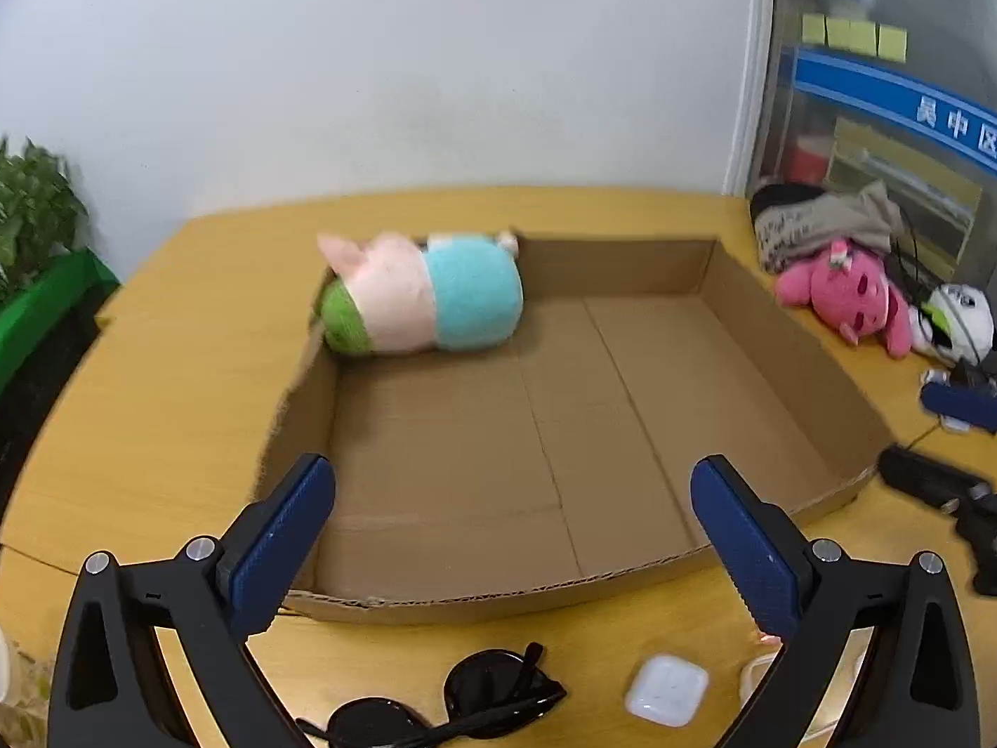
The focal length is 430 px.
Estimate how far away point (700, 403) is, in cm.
36.7
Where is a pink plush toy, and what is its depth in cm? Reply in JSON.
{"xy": [844, 285], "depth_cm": 44.8}
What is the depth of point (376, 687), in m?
0.171
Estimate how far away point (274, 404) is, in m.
0.342
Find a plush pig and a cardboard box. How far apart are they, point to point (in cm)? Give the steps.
Plush pig: pixel (397, 294), depth ≈ 33.1 cm
Cardboard box: pixel (521, 475), depth ≈ 30.0 cm
Difference in the image plane ≈ 16.5 cm
Depth difference = 33.1 − 30.0 = 3.1 cm
Straight-line distance = √(difference in the image plane² + depth difference²) = √(16.5² + 3.1²) = 16.8 cm
